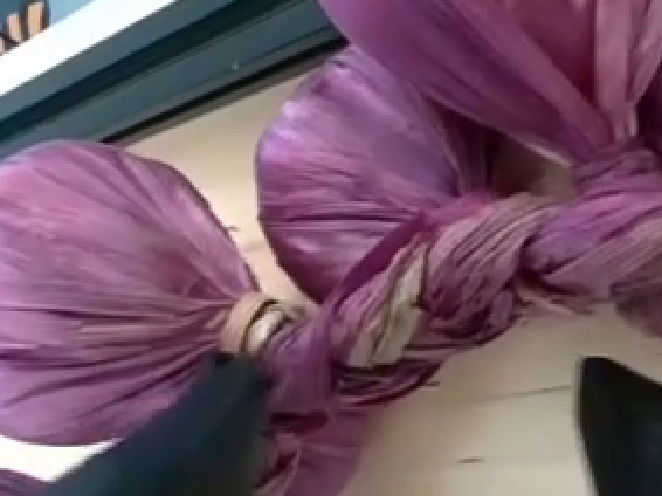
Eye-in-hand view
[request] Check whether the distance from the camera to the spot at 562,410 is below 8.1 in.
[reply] Yes
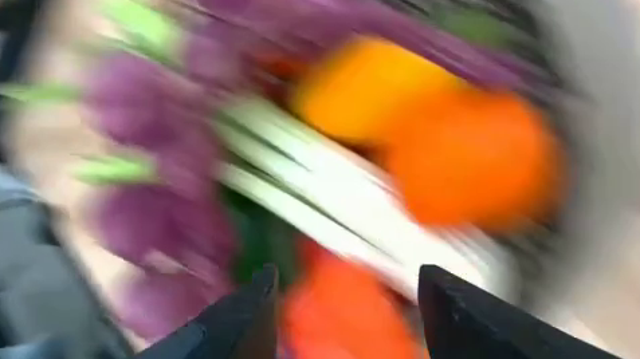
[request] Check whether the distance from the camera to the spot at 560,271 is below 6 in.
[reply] No
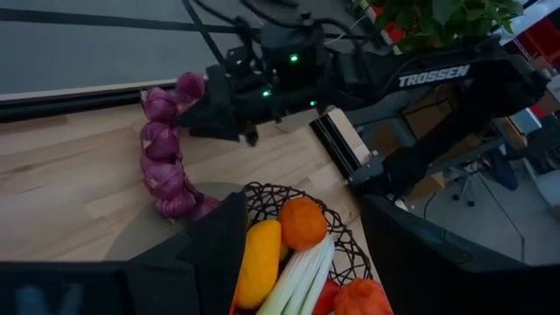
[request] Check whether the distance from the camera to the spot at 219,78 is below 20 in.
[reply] Yes
